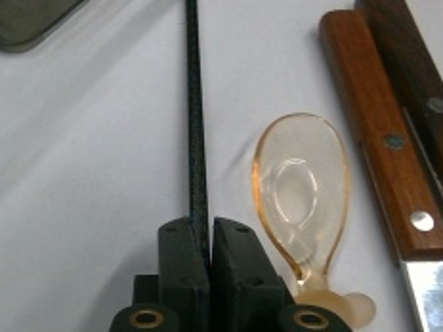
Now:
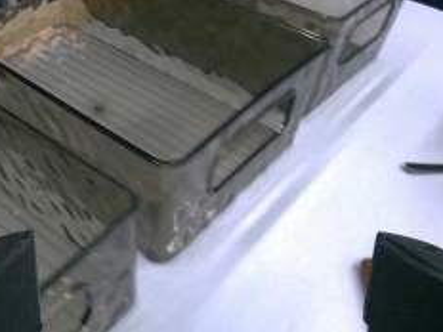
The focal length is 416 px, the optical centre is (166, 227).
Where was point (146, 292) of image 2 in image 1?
out of view
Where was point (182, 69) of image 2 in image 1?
out of view
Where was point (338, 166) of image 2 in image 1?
out of view
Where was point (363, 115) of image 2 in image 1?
out of view
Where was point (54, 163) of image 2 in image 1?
out of view
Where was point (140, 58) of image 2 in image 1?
out of view
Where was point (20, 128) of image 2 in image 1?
out of view
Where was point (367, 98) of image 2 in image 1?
out of view
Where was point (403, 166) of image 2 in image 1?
out of view
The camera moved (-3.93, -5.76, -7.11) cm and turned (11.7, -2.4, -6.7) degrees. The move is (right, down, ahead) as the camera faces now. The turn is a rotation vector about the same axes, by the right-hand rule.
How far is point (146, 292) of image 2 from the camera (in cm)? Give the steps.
Match in image 1: out of view, so can't triangulate
Estimated depth ≈ 22.3 cm
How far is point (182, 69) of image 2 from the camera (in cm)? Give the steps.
Match in image 1: out of view, so can't triangulate
Estimated depth ≈ 34.2 cm
